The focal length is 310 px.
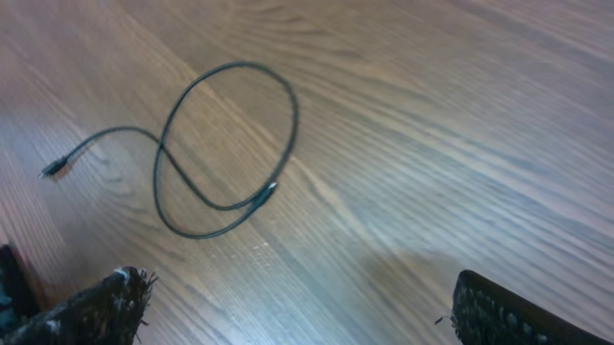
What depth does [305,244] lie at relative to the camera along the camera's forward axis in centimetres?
29.4

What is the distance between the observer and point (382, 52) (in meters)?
0.30

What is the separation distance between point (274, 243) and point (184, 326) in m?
0.14

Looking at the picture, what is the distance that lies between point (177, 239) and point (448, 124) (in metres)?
0.30

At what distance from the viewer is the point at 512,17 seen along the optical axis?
26.3 cm

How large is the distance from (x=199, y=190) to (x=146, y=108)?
0.14 metres

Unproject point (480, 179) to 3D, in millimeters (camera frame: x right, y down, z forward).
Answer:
(143, 7, 252)

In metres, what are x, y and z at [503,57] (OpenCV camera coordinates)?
(0.169, -0.096, 0.261)

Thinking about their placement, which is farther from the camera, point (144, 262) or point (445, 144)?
point (144, 262)

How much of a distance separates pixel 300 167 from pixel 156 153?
0.18 m

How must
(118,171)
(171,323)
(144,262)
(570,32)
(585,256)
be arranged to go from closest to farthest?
(585,256) < (570,32) < (171,323) < (144,262) < (118,171)

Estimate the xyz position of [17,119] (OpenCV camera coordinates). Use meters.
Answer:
(-0.457, -0.082, 0.492)

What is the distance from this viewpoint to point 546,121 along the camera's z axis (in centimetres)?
24.3

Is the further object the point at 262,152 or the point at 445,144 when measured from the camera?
the point at 262,152

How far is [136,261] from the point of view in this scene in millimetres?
362

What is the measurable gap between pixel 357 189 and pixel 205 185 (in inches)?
6.62

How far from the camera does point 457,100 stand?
0.27 meters

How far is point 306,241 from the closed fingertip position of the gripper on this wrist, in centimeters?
20.2

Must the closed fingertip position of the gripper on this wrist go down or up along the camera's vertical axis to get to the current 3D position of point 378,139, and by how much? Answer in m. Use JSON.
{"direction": "up", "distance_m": 0.064}

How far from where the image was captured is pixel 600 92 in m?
0.23

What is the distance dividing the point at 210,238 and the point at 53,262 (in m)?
0.25

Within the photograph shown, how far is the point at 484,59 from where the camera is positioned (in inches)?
10.48

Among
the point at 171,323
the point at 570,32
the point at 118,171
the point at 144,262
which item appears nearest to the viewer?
the point at 570,32

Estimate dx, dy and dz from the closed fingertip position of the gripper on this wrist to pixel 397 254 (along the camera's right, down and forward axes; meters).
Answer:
(0.080, 0.037, 0.170)

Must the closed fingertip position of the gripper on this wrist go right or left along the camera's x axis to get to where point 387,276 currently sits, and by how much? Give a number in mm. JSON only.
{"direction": "right", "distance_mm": 71}

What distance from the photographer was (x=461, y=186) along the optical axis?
0.840ft

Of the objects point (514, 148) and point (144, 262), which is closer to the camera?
point (514, 148)
